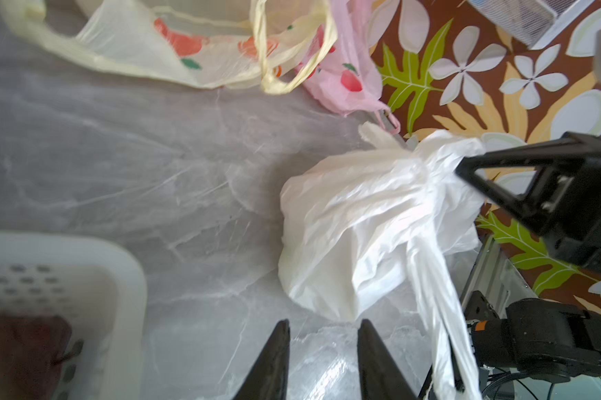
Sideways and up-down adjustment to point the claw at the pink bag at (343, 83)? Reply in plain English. That's 0.041 metres to the right and 0.081 metres up.
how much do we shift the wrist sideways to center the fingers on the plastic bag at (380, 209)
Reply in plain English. For the plastic bag at (380, 209): 0.047 metres to the right.
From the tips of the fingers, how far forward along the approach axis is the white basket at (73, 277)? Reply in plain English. About 0.046 metres, forward only.
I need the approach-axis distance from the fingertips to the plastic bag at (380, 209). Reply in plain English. About 0.103 metres along the axis.
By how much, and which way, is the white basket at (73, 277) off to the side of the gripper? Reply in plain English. Around 0.154 metres to the left.
